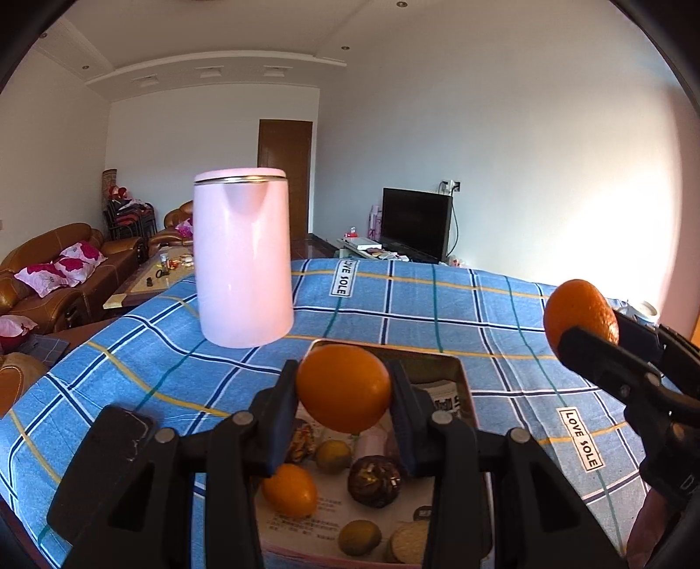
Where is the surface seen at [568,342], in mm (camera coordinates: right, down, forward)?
(94, 18, 81)

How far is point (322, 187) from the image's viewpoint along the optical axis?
12.706 feet

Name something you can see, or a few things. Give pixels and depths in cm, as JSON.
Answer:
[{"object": "tall pink kettle", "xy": [242, 258], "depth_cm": 28.4}, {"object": "dark brown fruit", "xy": [374, 480], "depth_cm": 14.0}, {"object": "blue checked tablecloth", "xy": [438, 306], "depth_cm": 41.6}, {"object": "open metal tin", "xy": [463, 389], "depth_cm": 21.5}]

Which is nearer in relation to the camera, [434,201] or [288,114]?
[434,201]

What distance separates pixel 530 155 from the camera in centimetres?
103.7

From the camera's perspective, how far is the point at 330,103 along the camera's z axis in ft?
10.480

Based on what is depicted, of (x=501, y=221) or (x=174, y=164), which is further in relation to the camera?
(x=174, y=164)

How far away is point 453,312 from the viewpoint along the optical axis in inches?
16.05

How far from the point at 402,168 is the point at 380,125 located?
646 millimetres

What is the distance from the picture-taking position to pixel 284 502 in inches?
4.94

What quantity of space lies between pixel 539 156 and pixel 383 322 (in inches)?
55.56

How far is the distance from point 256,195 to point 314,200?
4.291 metres

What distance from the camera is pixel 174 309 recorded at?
34.0 centimetres

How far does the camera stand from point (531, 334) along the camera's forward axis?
368 millimetres

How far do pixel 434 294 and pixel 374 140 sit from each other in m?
2.578

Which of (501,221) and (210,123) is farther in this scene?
(210,123)

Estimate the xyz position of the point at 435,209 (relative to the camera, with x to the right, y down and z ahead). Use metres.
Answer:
(0.609, -0.588, 1.613)

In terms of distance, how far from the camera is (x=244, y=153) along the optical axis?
11.525 ft
